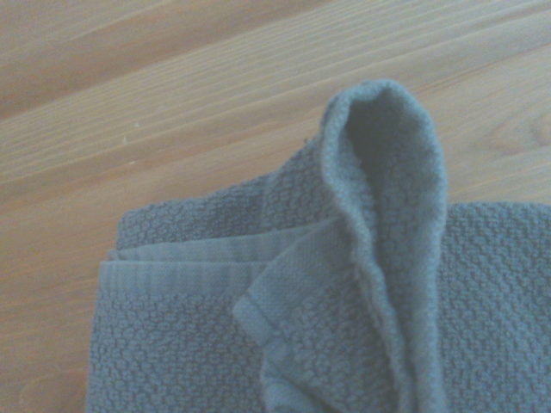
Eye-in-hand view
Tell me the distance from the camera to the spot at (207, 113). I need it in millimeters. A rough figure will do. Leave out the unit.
209
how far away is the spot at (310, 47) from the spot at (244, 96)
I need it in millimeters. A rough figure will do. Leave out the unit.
32
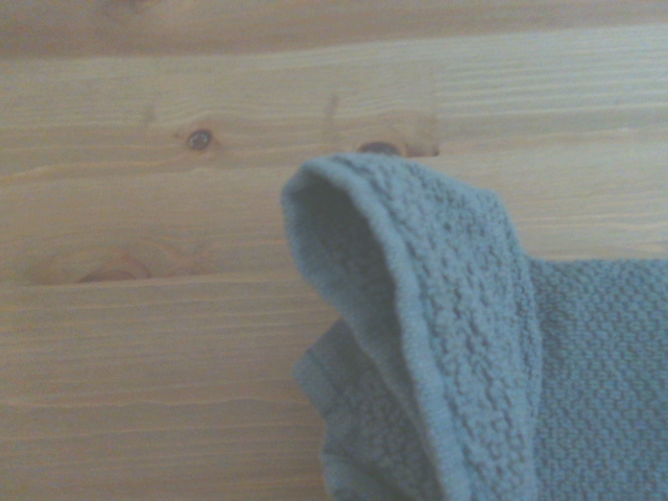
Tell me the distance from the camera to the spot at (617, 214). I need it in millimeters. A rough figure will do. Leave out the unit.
282
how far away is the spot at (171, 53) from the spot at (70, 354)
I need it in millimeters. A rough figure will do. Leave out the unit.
146
